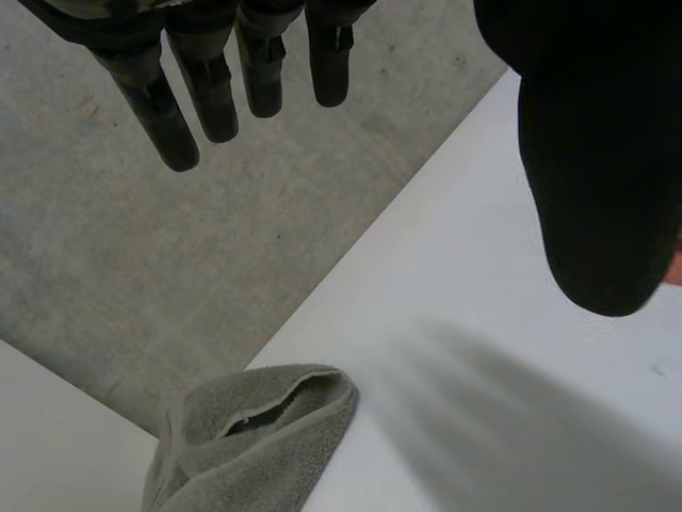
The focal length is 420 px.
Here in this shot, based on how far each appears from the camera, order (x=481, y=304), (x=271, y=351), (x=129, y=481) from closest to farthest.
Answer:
(x=481, y=304) → (x=129, y=481) → (x=271, y=351)

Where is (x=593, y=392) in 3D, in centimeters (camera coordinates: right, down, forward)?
(12.5, 6.6, 20.7)

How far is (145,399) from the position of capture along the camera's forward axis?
2.086 feet

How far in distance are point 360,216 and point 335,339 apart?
0.894ft

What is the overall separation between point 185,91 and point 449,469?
0.577 m

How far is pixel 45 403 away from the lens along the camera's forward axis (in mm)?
533

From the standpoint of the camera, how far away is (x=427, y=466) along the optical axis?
252 millimetres

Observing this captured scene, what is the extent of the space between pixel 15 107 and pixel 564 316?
674 mm

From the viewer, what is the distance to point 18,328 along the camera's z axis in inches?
22.75

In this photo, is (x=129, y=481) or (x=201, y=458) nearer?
(x=201, y=458)

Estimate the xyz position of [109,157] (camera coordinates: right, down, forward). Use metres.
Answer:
(-0.325, -0.143, 0.579)

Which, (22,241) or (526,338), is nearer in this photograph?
(526,338)

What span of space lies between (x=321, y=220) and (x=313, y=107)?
175mm

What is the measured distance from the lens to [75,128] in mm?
564

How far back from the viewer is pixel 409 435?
0.280m

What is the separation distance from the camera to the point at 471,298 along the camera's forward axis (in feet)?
1.093

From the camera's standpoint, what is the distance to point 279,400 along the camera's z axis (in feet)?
1.235

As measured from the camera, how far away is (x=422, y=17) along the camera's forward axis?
67.1 centimetres

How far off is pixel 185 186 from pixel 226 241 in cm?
9.9

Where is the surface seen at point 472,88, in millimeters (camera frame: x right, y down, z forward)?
(223, -293, 711)

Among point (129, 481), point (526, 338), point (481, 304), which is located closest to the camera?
point (526, 338)

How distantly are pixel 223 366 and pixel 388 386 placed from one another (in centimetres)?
40.2
